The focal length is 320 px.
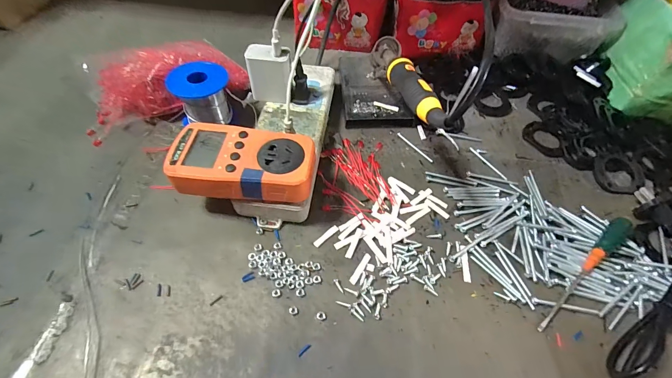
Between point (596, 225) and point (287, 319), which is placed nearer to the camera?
point (287, 319)

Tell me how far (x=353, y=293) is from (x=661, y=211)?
325 mm

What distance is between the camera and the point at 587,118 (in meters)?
0.419

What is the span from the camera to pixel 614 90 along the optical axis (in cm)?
44.0

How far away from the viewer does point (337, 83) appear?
0.452m

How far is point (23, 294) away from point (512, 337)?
41.7 centimetres

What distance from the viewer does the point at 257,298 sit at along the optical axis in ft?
0.910

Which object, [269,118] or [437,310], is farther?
[269,118]

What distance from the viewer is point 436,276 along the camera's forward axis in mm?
294

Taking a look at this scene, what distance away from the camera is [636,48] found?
16.35 inches

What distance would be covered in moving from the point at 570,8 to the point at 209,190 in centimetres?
57.9

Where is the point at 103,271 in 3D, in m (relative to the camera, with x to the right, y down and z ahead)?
(-0.208, 0.074, 0.286)

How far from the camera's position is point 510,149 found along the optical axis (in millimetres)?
400

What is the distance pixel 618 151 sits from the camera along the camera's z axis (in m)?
0.388

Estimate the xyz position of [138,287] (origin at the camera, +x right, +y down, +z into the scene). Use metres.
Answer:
(-0.172, 0.086, 0.280)

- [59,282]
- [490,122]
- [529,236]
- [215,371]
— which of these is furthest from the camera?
[490,122]

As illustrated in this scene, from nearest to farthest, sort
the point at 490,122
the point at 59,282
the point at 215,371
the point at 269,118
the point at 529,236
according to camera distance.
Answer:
the point at 215,371 → the point at 59,282 → the point at 529,236 → the point at 269,118 → the point at 490,122

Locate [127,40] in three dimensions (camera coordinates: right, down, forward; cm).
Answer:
(-30.6, -21.8, 47.1)

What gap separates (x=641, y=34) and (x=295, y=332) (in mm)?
549

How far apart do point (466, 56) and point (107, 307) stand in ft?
1.767

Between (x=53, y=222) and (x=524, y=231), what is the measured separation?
467 mm

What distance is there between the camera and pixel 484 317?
27.9cm

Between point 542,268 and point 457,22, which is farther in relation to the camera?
point 457,22
